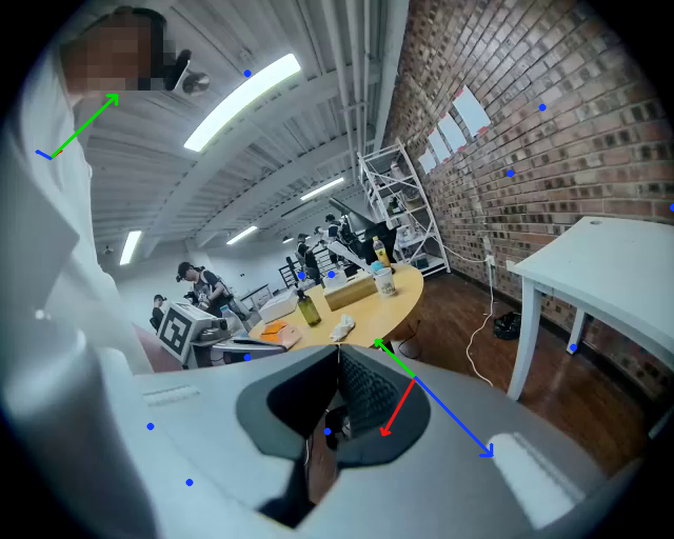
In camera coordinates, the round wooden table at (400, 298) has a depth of 0.55 m.
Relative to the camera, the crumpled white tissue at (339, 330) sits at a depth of 0.48 m.
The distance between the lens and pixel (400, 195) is 2.29 m.
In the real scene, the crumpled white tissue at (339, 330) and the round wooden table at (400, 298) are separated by 0.24 m, point to point.
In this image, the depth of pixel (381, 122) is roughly 1.97 m.
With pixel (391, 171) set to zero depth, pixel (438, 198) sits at -0.48 m.
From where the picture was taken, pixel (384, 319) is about 0.47 m away.
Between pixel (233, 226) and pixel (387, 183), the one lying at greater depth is pixel (233, 226).
